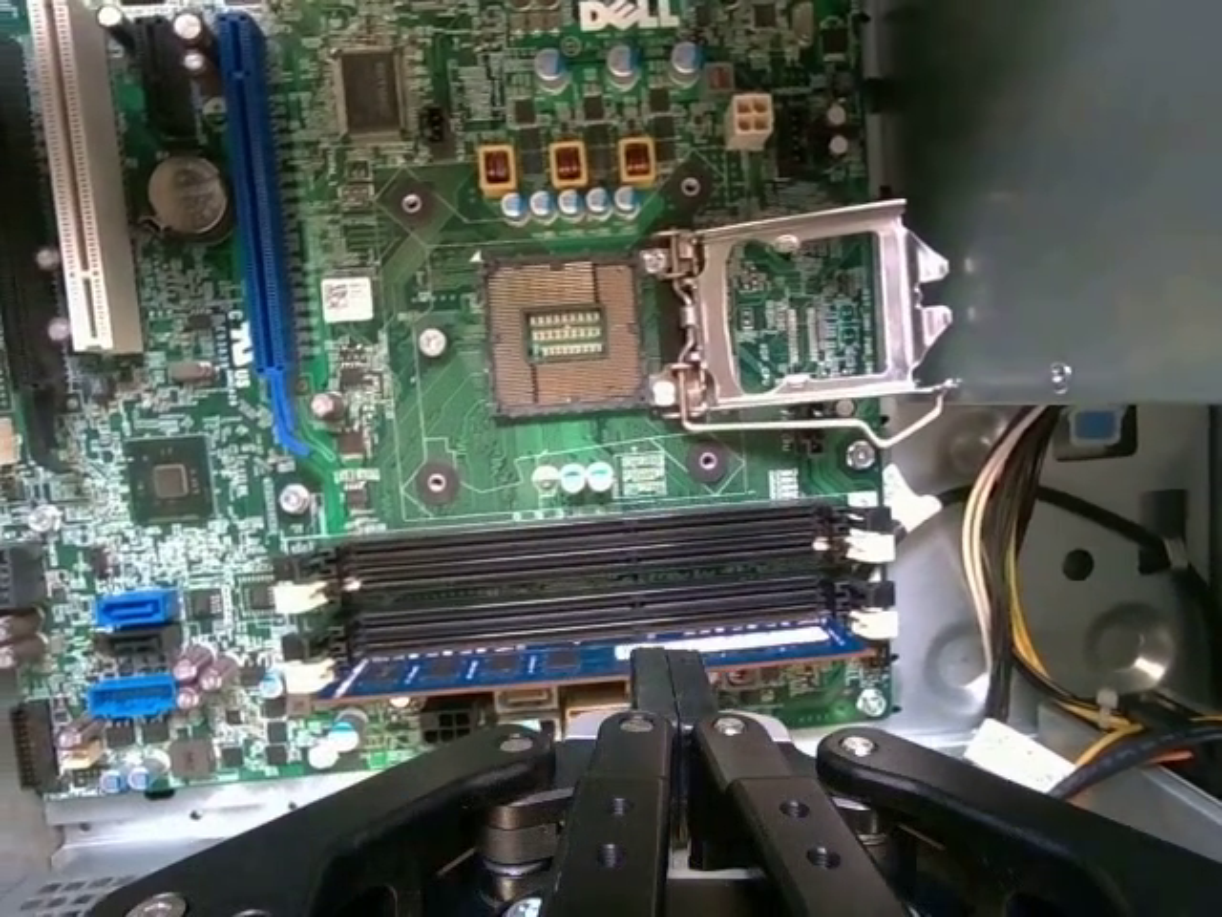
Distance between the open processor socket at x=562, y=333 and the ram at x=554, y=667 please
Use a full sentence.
Measured point to point, the open processor socket and the ram are 8.8 cm apart.
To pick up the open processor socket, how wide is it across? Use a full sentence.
The width across the open processor socket works out to 4.0 cm.
